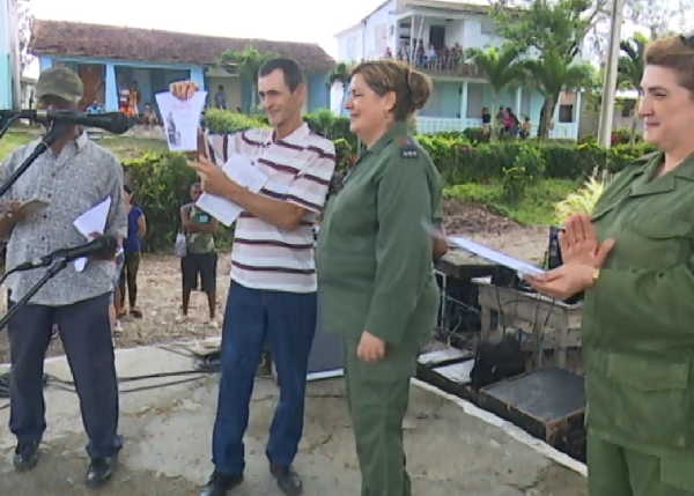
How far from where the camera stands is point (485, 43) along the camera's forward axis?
30547mm

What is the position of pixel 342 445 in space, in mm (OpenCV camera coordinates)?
(-20, 957, 3424)

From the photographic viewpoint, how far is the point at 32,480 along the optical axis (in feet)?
9.80

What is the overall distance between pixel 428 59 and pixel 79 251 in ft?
93.3

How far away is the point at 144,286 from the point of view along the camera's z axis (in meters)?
7.85

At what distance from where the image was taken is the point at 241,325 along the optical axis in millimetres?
2779

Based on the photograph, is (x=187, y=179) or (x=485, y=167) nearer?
(x=187, y=179)

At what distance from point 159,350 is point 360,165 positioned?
9.44 ft

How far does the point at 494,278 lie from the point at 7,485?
322 cm

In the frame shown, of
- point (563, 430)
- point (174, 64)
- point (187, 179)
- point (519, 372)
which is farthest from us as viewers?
point (174, 64)

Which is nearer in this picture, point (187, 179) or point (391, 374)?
point (391, 374)

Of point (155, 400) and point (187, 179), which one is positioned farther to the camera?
point (187, 179)

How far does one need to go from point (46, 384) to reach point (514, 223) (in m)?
10.5

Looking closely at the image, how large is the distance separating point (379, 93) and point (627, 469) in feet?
4.31

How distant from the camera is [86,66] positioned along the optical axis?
25625 millimetres

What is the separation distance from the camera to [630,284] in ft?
5.46

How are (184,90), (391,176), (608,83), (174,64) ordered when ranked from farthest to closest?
(174,64) > (608,83) > (184,90) > (391,176)

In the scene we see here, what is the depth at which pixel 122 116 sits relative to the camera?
2.09 meters

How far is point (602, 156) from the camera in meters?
17.0

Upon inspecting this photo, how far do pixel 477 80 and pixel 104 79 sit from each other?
14.7m

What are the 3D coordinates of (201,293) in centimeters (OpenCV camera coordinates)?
(-153, 47, 745)

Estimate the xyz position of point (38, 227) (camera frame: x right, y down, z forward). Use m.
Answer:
(-1.21, -0.08, 2.77)

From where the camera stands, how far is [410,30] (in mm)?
30672
